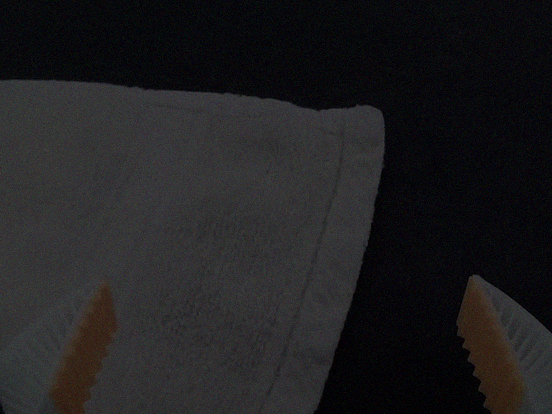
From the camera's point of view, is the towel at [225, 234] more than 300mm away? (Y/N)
N
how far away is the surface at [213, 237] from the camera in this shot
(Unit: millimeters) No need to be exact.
153mm
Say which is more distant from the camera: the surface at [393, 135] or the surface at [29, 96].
the surface at [29, 96]
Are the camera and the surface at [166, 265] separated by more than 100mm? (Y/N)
Y
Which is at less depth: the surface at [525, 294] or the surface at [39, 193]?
the surface at [525, 294]
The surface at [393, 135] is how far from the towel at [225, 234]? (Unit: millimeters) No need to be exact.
69mm
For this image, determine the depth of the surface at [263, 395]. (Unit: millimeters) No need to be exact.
130mm
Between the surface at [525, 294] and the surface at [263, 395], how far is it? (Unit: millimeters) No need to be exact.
87mm
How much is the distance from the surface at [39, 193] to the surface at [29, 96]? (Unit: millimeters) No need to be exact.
71mm
